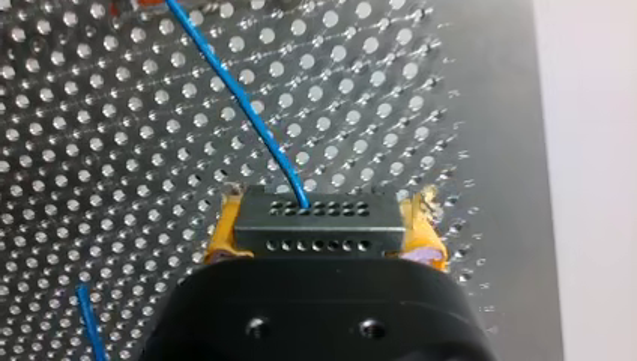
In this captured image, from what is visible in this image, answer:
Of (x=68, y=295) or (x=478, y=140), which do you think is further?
(x=68, y=295)

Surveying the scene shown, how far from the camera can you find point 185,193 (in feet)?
1.071

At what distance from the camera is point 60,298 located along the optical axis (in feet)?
1.240

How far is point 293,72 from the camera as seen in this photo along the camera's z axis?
28.4 centimetres

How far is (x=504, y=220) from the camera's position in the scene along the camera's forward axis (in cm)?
30.4

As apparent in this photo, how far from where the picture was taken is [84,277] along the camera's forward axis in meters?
0.369

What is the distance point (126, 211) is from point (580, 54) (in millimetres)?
321

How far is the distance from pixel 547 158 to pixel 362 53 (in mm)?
134

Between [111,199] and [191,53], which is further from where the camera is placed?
[111,199]

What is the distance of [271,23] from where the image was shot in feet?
0.901

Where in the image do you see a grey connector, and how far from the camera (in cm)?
[316, 215], 11.3 cm

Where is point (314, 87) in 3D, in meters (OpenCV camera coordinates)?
(-0.001, -0.062, 0.286)

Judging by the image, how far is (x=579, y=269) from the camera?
0.318m

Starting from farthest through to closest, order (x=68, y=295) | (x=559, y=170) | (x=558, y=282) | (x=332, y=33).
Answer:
(x=68, y=295), (x=558, y=282), (x=559, y=170), (x=332, y=33)

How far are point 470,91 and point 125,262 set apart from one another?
0.929 feet

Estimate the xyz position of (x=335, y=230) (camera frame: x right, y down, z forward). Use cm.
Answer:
(0.5, 1.1, 10.9)

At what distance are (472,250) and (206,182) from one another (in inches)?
7.61

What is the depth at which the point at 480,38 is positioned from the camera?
0.867 ft

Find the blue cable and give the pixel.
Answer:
(229, 81)
